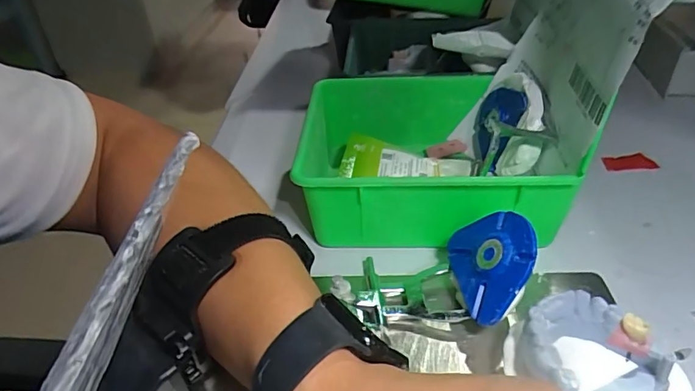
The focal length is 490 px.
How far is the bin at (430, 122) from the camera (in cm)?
36.0
